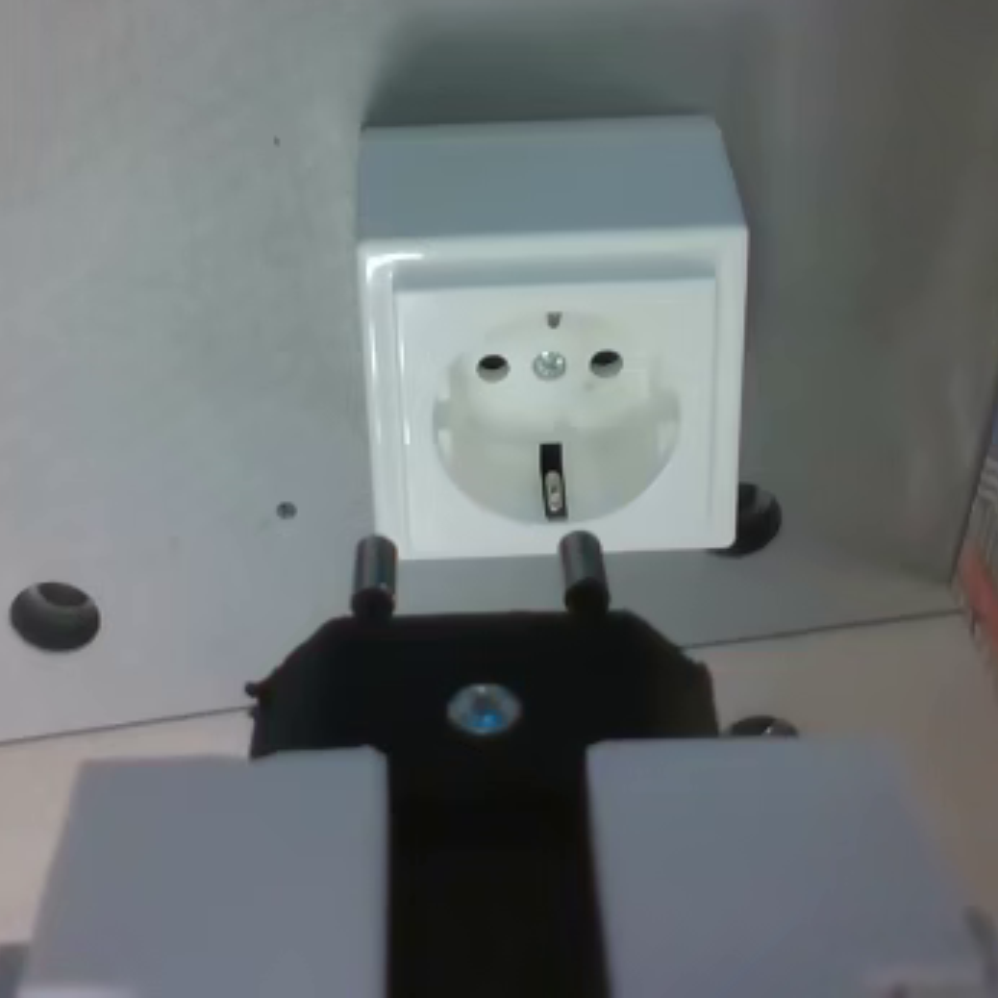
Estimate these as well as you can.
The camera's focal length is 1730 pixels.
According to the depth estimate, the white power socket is 27.6 cm from the camera.
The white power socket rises 4.8 cm from the table.
